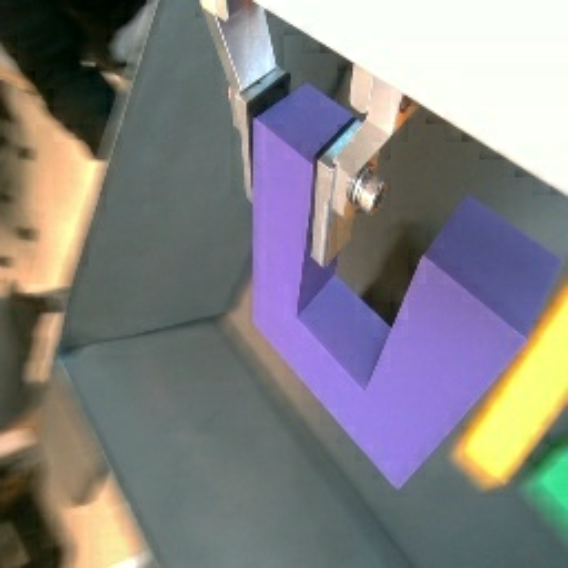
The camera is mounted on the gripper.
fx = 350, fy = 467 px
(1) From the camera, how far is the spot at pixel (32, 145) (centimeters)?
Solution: Its depth is about 161.1 centimeters.
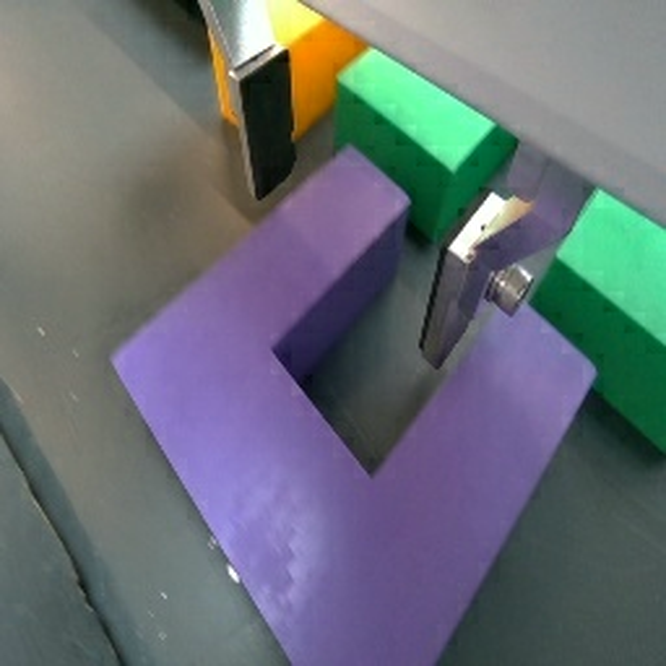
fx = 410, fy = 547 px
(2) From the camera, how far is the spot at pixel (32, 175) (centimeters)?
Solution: Its depth is about 18.6 centimeters.
